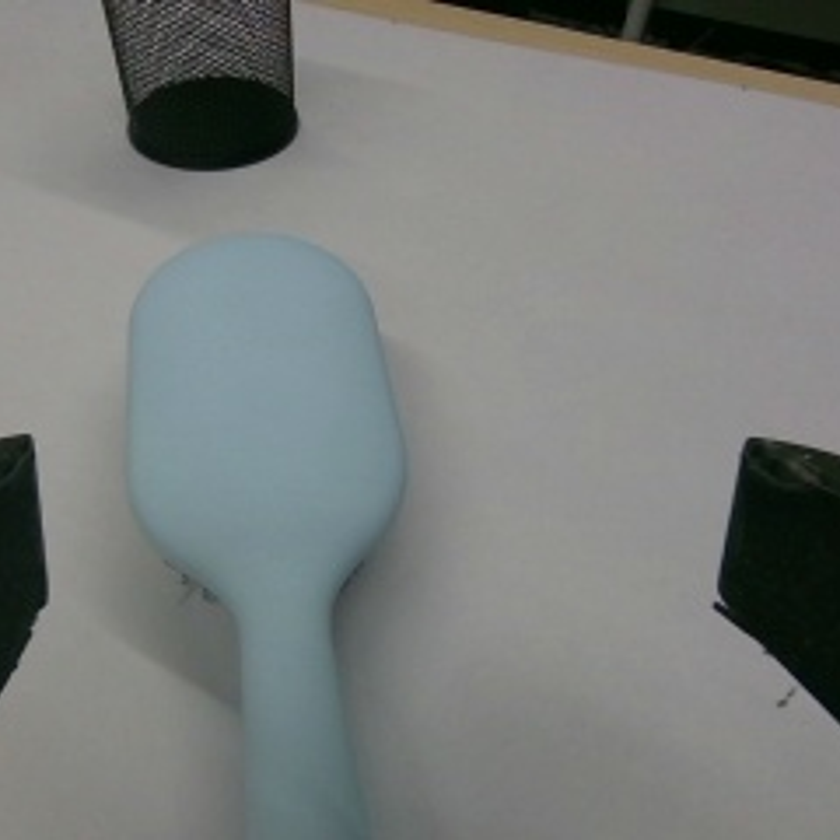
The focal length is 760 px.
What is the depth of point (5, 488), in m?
0.07
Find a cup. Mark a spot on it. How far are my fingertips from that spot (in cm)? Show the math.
Where the fingertips would meet: at (373, 463), depth ≈ 11.2 cm
Cup: at (208, 71), depth ≈ 31.4 cm
Forward = object depth - fingertip depth = 31.4 - 11.2 = 20.2 cm
Right of the fingertips ≈ -5.2 cm
Down from the fingertips ≈ -15.0 cm
Total distance = sqrt(forward^2 + right^2 + down^2) = sqrt(20.2^2 + (-5.2)^2 + (-15.0)^2) = 25.7 cm
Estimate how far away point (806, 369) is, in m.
0.26
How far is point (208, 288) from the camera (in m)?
0.22
